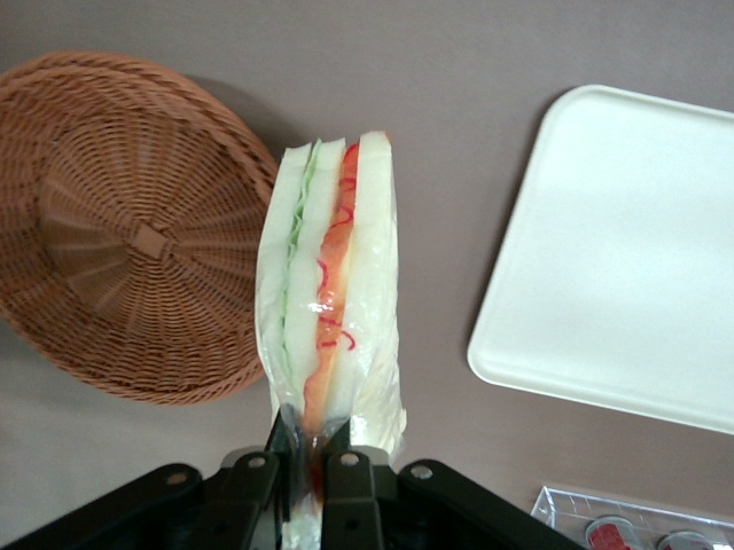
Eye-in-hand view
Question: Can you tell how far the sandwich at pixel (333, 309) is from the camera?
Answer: 0.133 m

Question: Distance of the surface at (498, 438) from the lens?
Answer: 0.462 m

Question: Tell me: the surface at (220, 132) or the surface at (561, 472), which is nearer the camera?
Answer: the surface at (220, 132)

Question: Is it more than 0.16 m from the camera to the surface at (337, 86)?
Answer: yep

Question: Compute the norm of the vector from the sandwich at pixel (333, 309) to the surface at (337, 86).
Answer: 0.263 m

